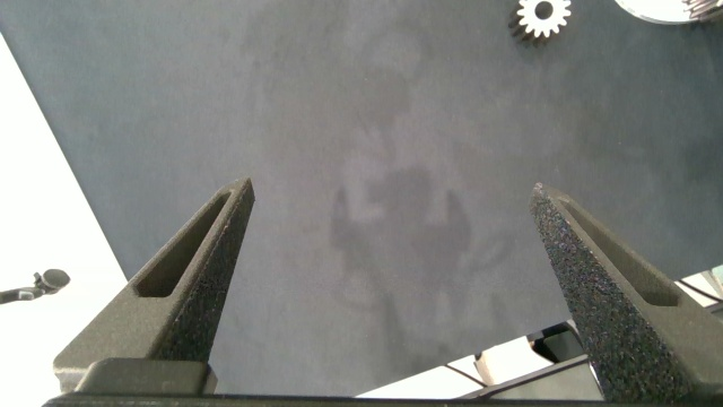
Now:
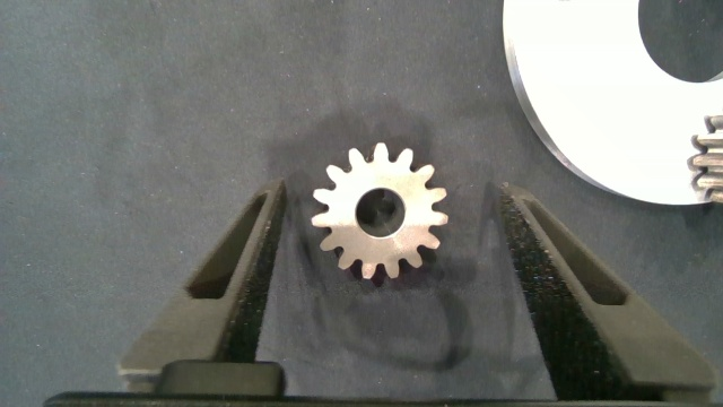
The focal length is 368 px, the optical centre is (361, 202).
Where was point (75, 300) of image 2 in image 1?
[405, 55]
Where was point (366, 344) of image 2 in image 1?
[523, 86]
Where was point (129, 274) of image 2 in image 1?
[428, 45]
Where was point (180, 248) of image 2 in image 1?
[450, 35]
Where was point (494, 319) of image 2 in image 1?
[583, 79]
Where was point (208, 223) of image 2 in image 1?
[463, 25]
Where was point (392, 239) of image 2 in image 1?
[547, 20]
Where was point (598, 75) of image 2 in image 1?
out of view
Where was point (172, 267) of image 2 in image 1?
[446, 43]
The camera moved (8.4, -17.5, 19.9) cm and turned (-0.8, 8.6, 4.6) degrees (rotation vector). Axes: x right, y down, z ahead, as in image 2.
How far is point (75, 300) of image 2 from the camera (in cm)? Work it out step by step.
In image 1: (405, 55)
Lens distortion: small
Without the rotation = (405, 55) rotated by (0.8, -8.6, -4.6) degrees = (338, 49)
Disparity in x = 338 - 75 = 263 px
Pixels from centre = 338 - 361 = -23 px
Depth = (focal length × move right - pixels from centre × move ahead) / disparity = (368 × 8.4 - (-23) × 19.9) / 263 = (3091.2 - (-457.7)) / 263 = 3548.9 / 263 = 13.5 cm
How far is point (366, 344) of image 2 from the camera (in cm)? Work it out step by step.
In image 1: (523, 86)
Lens distortion: small
Without the rotation = (523, 86) rotated by (0.8, -8.6, -4.6) degrees = (452, 76)
Disparity in y = 76 - 344 = -268 px
Pixels from centre = 76 - 202 = -126 px
Depth = (focal length × move down - pixels from centre × move ahead) / disparity = (368 × (-17.5) - (-126) × 19.9) / (-268) = (-6440 - (-2507.4)) / (-268) = -3932.6 / (-268) = 14.7 cm
